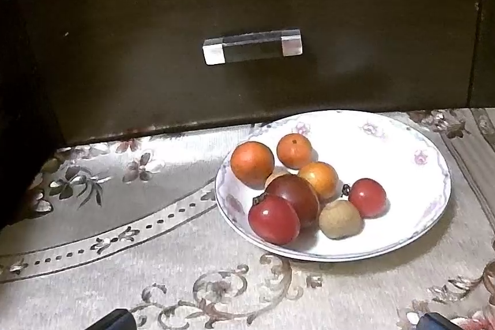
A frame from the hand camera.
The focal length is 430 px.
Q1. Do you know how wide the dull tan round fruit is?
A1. About 2.9 centimeters.

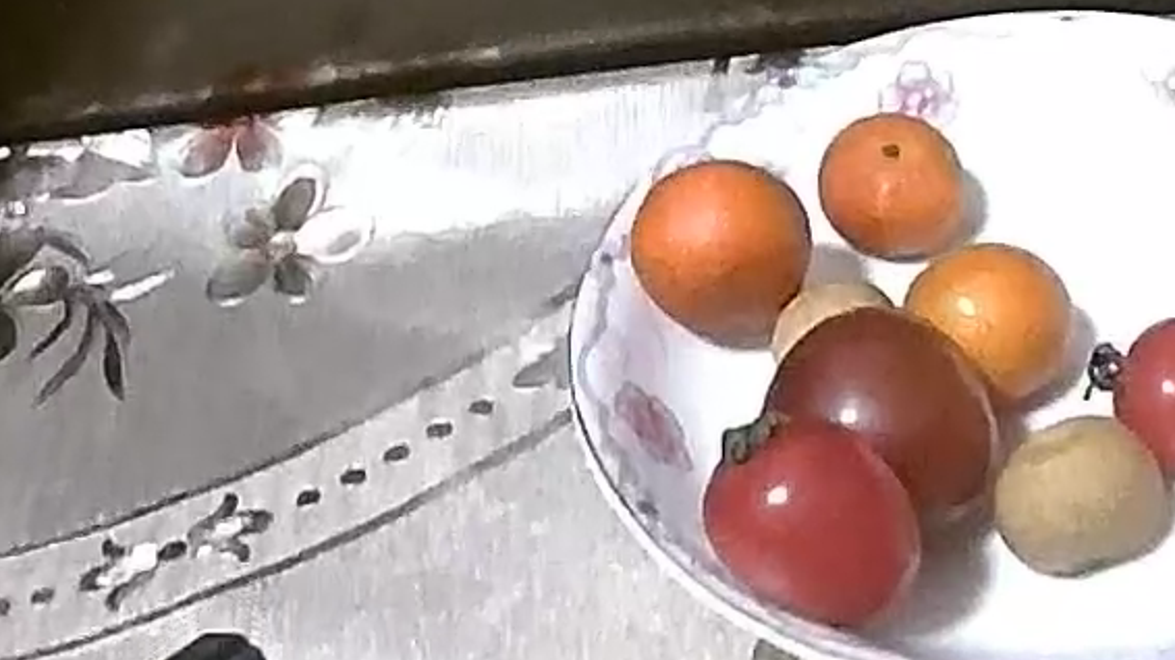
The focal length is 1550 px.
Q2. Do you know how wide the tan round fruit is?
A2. About 3.0 centimeters.

